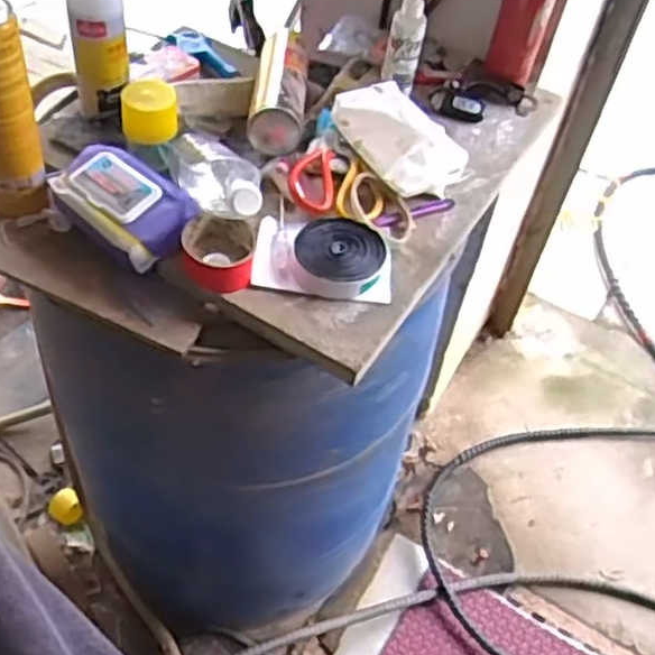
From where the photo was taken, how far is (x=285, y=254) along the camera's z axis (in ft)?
2.82

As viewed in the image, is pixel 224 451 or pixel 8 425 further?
pixel 8 425

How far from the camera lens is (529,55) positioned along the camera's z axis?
1.08 meters

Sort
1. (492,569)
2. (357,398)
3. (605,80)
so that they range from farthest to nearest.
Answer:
1. (492,569)
2. (605,80)
3. (357,398)

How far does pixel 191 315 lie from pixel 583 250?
168.1 cm

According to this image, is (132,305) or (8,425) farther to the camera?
(8,425)

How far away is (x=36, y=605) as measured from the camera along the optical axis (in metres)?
0.37

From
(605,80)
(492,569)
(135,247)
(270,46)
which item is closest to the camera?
(135,247)

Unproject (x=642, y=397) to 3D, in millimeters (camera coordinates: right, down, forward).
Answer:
(784, 174, 2013)

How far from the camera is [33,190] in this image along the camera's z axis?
86.2 centimetres

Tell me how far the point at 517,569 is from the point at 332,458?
2.817 feet

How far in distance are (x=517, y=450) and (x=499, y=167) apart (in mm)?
1024

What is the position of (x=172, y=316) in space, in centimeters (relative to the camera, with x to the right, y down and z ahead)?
(-16.5, -1.2, 83.2)

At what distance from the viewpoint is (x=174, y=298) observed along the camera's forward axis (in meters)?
0.84

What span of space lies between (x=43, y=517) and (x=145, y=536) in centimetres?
44.5

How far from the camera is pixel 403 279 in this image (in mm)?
861

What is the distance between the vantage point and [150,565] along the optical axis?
1.39m

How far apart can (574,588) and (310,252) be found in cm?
120.0

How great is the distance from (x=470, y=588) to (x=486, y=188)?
3.282 ft

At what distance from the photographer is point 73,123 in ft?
3.20

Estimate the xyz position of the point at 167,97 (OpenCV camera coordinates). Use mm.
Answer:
(-183, -264, 892)

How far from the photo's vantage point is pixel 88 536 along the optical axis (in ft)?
5.33

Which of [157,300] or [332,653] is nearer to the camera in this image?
[157,300]
